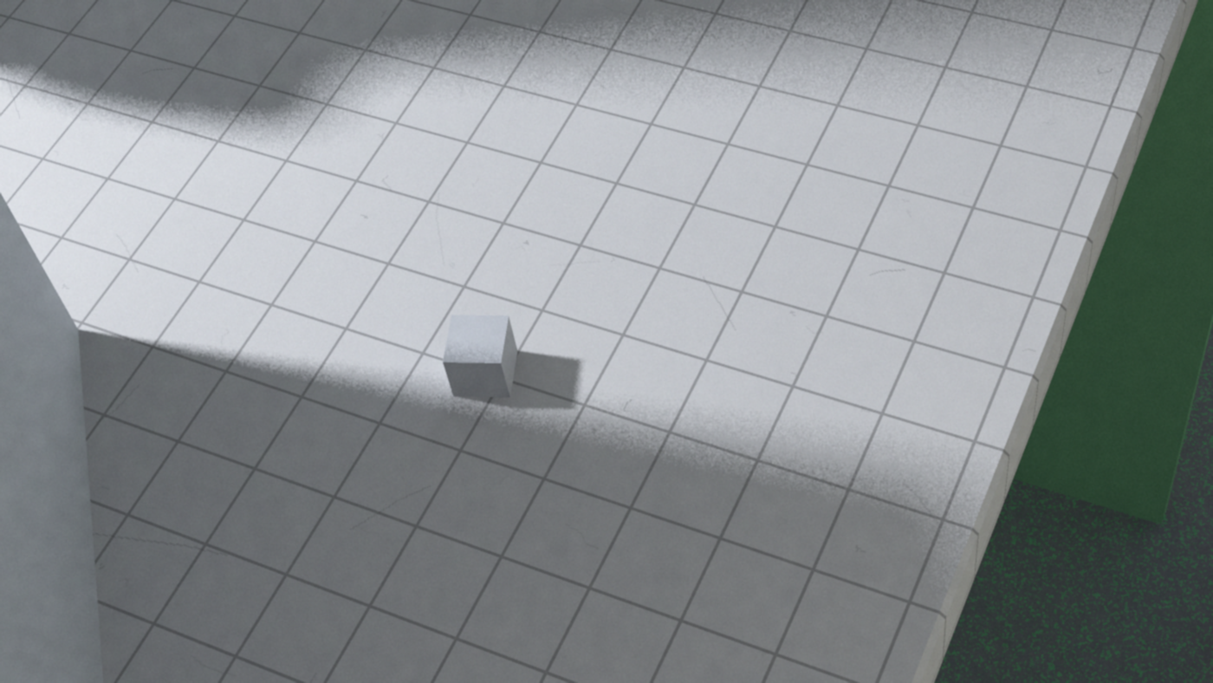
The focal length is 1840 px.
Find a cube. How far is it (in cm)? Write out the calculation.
Location: (480, 355)
Opposite edges: (479, 396), (480, 316)
Apparent size = √((480 - 479)² + (396 - 316)²) = 80 px
Actual size ≈ 2.6 cm
Distance from the camera = focal length × actual size / apparent size = 1840 × 2.6 / 80 = 59.8 cm
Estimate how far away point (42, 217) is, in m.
0.662
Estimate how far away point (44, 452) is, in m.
0.546
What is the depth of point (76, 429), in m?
0.592
